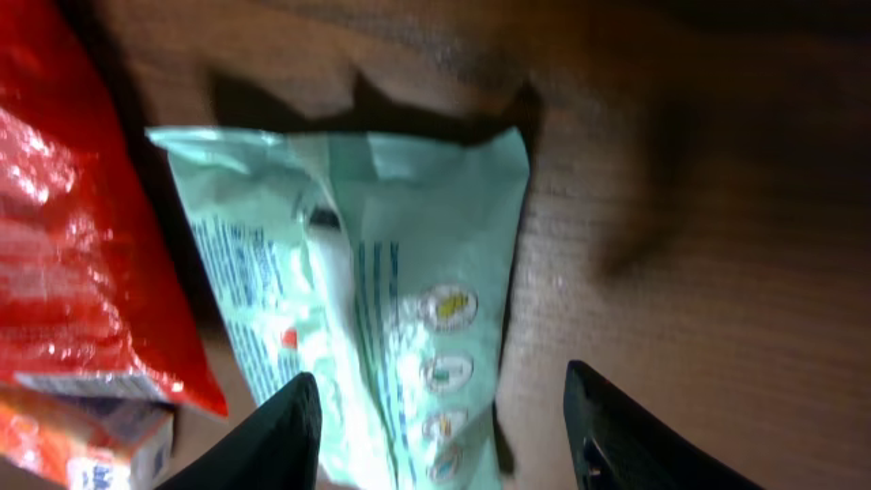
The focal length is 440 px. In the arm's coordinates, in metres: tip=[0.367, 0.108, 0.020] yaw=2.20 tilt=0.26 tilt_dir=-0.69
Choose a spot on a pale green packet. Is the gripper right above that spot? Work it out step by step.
Pale green packet: pixel (425, 196)
Where the gripper would land: (438, 382)
Gap right in the image: about -0.005 m
Gap up in the image: about 0.042 m
Image right, in the arm's axes = (cos(yaw), sin(yaw)) = (cos(2.20), sin(2.20)) = (-0.589, 0.808)
Image up, in the arm's axes = (-sin(yaw), cos(yaw)) = (-0.808, -0.589)
Move = gap right * image right + gap up * image up = -0.005 * (-0.589, 0.808) + 0.042 * (-0.808, -0.589) = (-0.031, -0.029) m
New position = tip + move = (0.367, 0.108) + (-0.031, -0.029) = (0.336, 0.079) m
Distance to move = sqrt((-0.031)^2 + (-0.029)^2) = 0.042 m
Lined up (within 0.02 m)? 0.042 >= 0.02, so no
